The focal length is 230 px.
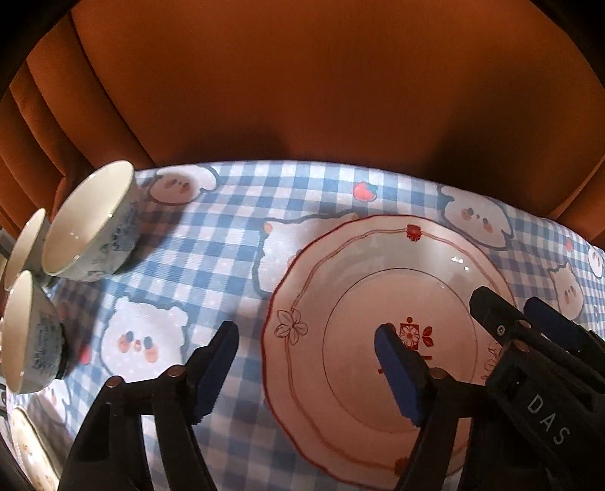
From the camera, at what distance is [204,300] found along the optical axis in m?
0.160

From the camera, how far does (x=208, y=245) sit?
0.605 ft

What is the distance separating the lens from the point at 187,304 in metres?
0.159

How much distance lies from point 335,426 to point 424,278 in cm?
11.4

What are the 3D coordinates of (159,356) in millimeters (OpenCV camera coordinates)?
(-107, 68, 138)

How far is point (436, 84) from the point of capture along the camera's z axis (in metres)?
0.128

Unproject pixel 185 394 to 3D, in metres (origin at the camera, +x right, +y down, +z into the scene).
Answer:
(-0.041, 0.045, 0.063)

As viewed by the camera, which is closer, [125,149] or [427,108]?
[427,108]

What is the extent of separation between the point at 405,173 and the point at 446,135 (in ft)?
0.217

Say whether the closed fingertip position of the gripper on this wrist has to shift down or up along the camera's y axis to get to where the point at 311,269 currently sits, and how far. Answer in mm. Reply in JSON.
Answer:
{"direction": "up", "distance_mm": 31}

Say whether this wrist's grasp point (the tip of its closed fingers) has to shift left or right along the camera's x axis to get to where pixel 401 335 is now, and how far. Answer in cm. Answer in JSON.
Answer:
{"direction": "right", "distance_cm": 6.3}

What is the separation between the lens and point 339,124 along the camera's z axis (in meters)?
0.190

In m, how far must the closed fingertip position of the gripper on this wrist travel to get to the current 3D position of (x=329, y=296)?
0.024

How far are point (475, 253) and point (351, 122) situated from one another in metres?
0.157

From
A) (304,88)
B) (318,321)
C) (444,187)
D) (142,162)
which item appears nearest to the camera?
(318,321)

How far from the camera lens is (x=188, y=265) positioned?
6.90 inches

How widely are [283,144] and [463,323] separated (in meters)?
0.231

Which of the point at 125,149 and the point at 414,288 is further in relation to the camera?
the point at 125,149

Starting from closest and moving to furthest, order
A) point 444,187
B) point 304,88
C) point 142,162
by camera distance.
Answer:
point 304,88
point 444,187
point 142,162

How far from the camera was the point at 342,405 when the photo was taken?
0.117 m

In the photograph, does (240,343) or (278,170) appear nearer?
(240,343)

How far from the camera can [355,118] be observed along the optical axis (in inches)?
7.09

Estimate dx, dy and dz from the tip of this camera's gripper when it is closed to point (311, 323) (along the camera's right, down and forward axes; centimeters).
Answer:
(0.4, 0.0, 0.1)

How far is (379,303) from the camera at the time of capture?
0.147 metres

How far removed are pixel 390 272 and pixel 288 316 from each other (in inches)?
3.07

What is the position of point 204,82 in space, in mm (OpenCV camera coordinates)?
(-92, -167, 150)

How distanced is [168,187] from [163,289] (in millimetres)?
133
